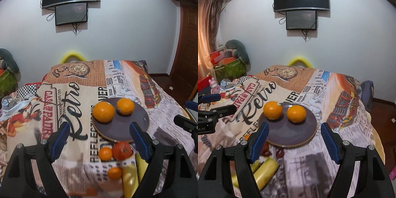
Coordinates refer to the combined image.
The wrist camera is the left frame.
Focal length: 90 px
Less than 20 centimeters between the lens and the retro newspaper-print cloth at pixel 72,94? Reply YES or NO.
NO
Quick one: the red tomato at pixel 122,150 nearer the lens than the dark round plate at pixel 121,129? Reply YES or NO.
YES
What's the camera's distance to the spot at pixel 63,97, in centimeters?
~37.0 centimeters
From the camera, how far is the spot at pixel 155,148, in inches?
~2.5 inches
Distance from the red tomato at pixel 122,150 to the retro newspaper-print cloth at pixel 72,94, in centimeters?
~28.1 centimeters
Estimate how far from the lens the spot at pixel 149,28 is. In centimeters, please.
~105.3 centimeters
